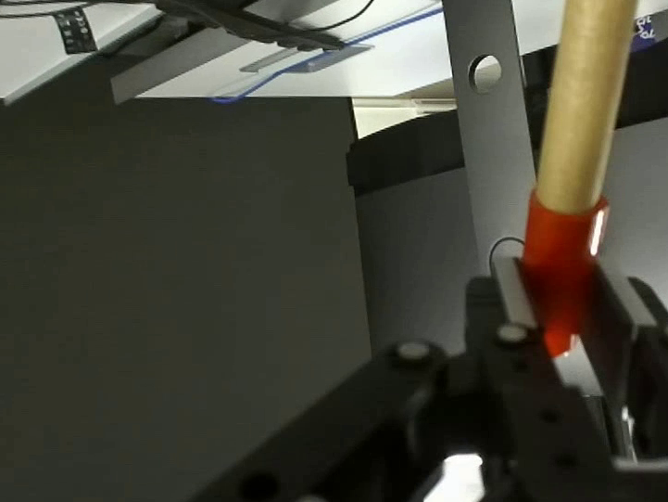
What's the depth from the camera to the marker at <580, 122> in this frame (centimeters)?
Somewhere near 13 centimeters.
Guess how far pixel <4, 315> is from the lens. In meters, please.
1.09 meters, roughly.
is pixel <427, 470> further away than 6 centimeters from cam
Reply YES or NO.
YES
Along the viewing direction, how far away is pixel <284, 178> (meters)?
About 1.42 meters.
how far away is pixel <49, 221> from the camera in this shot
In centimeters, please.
Maybe 114 centimeters.
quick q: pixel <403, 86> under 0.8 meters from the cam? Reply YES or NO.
NO
